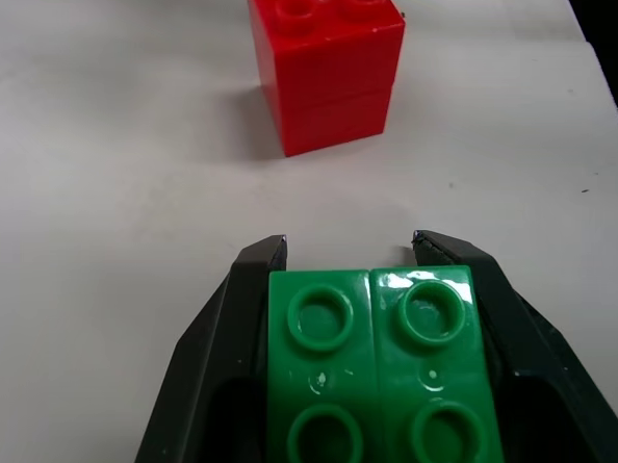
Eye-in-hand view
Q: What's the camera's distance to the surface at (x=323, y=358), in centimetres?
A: Roughly 6.3 centimetres from the viewpoint.
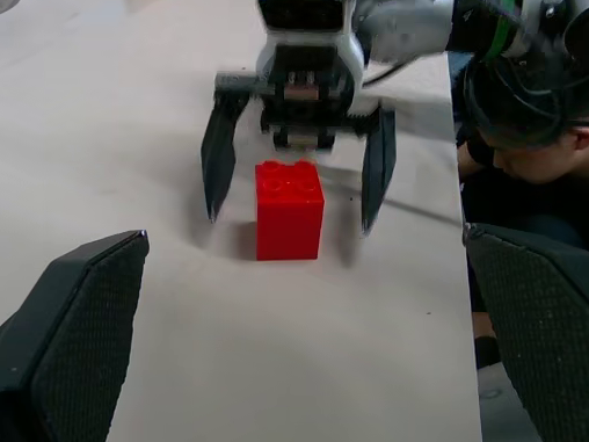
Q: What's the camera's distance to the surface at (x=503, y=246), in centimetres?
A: Roughly 8.8 centimetres from the viewpoint.
